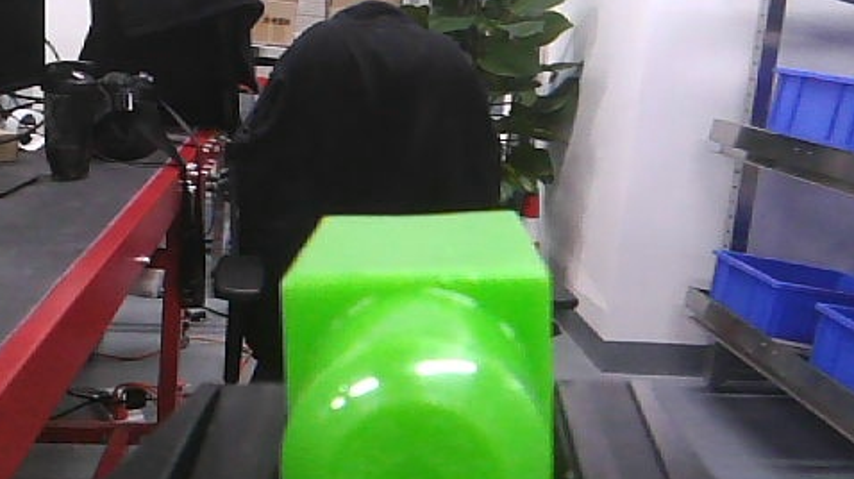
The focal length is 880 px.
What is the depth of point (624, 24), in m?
2.825
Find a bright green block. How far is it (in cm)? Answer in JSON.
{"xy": [418, 317], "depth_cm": 9.0}
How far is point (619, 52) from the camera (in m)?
2.854
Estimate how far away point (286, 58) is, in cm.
173.7
